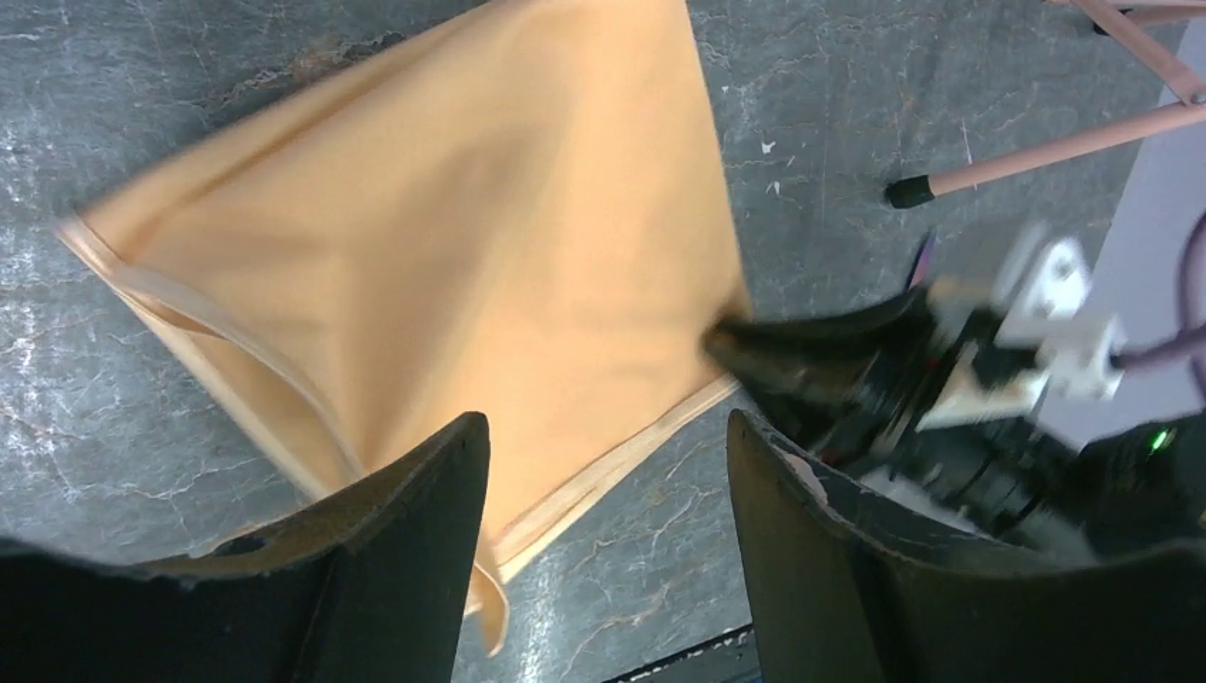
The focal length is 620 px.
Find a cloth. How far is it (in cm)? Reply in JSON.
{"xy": [437, 248], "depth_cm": 24.6}
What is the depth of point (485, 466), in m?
0.14
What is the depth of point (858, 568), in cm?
6.9
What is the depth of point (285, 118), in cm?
20.6
